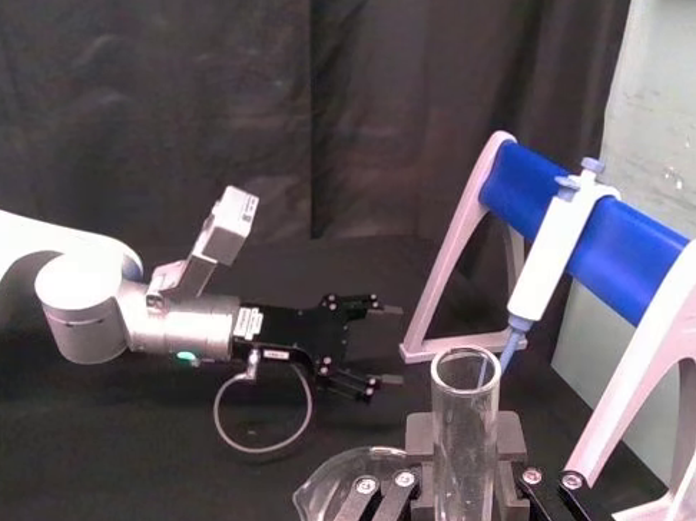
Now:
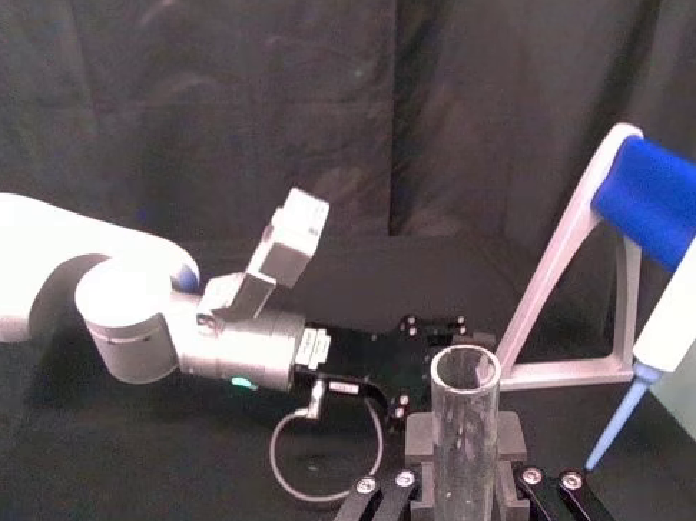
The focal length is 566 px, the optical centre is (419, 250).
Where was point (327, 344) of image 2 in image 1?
[260, 319]
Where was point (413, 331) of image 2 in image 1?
[333, 306]
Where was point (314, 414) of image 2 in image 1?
[252, 376]
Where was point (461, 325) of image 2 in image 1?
[374, 300]
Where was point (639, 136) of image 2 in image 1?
[513, 140]
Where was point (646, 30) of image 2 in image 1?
[529, 52]
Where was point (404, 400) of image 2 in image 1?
[327, 360]
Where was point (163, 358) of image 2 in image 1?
[115, 339]
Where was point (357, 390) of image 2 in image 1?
[287, 355]
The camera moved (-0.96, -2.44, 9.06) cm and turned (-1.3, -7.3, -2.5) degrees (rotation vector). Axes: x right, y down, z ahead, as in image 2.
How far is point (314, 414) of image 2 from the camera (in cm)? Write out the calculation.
Match in image 1: (252, 376)
Lens distortion: small
Corrected for the turn = (252, 376) rotated by (1.3, 7.3, 2.5) degrees = (324, 354)
Shift in y = 354 - 414 = -60 px
Pixels from centre = 354 - 250 = 104 px
Depth = (focal length * move down - pixels from centre * move ahead) / shift = (566 * (-2.44) - 104 * 9.06) / (-60) = (-1381.04 - 942.24) / (-60) = -2323.28 / (-60) = 38.7 cm
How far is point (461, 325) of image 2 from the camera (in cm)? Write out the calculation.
Match in image 1: (374, 300)
Lens distortion: small
Corrected for the turn = (374, 300) rotated by (1.3, 7.3, 2.5) degrees = (444, 287)
Shift in y = 287 - 325 = -38 px
Pixels from centre = 287 - 250 = 37 px
Depth = (focal length * move down - pixels from centre * move ahead) / shift = (566 * (-2.44) - 37 * 9.06) / (-38) = (-1381.04 - 335.22) / (-38) = -1716.26 / (-38) = 45.2 cm
